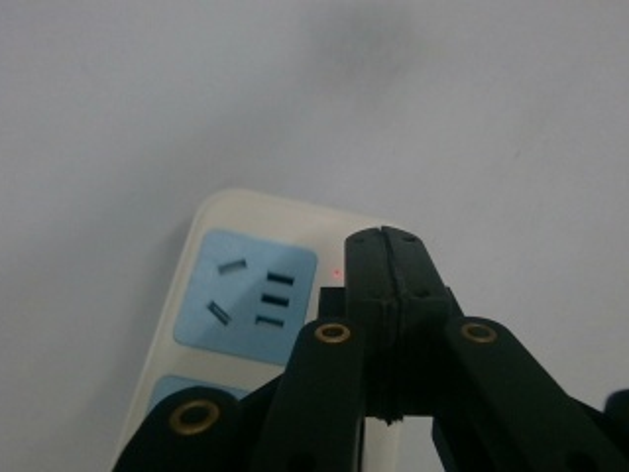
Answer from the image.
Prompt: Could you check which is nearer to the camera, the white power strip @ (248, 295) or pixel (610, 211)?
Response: the white power strip @ (248, 295)

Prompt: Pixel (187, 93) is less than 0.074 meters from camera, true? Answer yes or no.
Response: no

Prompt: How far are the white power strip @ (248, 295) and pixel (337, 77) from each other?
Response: 11.1 centimeters

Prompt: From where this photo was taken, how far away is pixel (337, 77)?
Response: 18.6 centimeters

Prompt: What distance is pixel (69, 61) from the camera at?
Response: 18.1 centimeters

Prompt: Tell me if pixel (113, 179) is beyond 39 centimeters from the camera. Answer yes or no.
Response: no

